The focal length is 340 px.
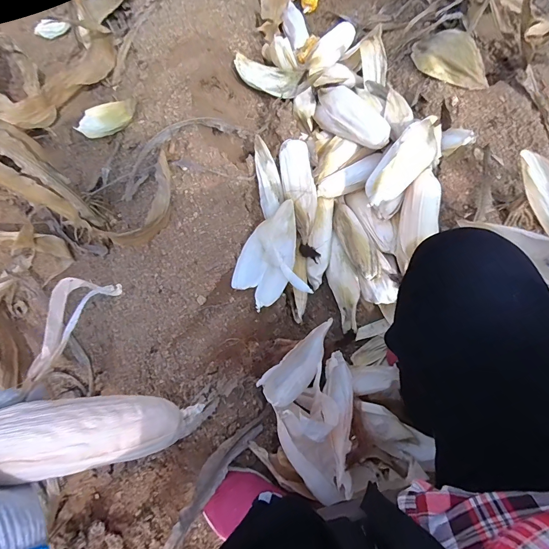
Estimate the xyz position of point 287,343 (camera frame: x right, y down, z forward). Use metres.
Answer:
(0.025, 0.131, 0.647)

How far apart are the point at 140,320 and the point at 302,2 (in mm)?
1009

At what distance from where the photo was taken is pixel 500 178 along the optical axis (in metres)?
0.725

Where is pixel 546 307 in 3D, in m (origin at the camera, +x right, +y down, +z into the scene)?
(0.287, 0.035, 0.353)

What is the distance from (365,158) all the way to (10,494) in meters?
0.787

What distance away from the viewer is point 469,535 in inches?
11.88

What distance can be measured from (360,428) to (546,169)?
524 mm

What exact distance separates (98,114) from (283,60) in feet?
1.612

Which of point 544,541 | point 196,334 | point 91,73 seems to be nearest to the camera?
point 544,541

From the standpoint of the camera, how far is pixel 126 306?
0.706 metres

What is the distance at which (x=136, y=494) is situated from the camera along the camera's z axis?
1.958 ft

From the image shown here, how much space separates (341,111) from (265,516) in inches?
30.44

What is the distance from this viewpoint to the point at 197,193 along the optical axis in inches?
27.24

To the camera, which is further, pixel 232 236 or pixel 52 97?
pixel 52 97

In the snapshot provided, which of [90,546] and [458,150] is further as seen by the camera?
[458,150]

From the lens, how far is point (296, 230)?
27.74 inches

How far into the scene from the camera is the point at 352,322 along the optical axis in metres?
0.743

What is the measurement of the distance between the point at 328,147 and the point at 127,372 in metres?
0.642

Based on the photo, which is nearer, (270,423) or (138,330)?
(270,423)

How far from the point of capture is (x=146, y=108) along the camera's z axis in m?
0.792

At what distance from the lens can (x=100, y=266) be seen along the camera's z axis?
763mm

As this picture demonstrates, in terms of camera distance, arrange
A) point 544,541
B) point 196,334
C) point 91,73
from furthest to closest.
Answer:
point 91,73, point 196,334, point 544,541

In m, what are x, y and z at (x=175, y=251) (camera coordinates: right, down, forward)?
(-0.196, -0.045, 0.675)
